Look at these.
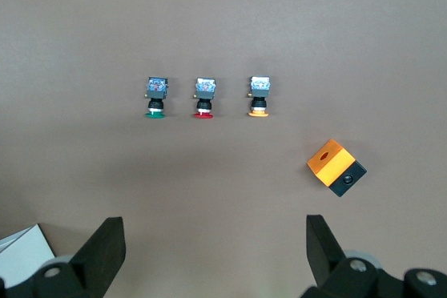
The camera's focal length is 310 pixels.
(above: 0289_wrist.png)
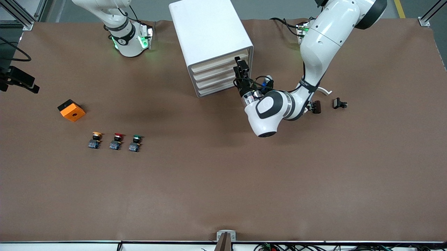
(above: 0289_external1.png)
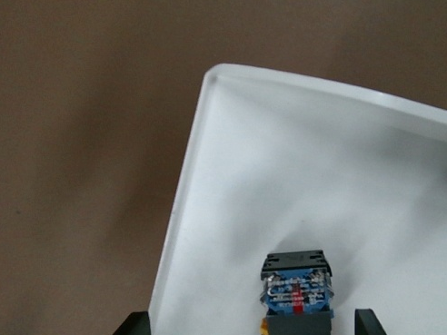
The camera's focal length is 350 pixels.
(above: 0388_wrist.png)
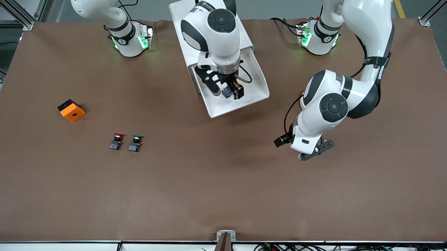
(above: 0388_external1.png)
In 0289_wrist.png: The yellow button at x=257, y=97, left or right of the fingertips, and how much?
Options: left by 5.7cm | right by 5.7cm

right by 5.7cm

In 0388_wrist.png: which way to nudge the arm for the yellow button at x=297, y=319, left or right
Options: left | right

right

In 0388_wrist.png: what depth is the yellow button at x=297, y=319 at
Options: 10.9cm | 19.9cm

19.9cm

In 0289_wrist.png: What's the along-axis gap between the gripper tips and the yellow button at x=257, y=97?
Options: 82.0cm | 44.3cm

44.3cm

